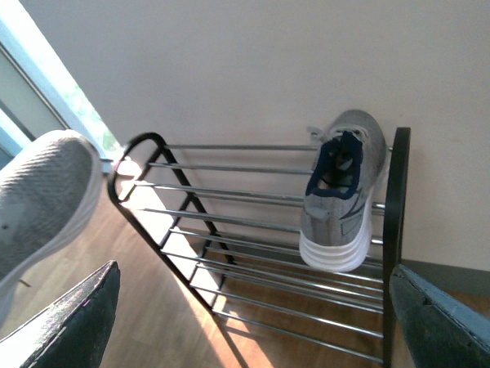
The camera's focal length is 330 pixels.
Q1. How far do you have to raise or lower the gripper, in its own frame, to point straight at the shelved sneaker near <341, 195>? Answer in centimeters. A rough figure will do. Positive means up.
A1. -10

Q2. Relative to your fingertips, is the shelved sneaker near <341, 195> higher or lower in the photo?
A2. higher

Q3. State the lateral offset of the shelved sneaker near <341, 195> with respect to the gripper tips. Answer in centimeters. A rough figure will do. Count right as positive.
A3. +11

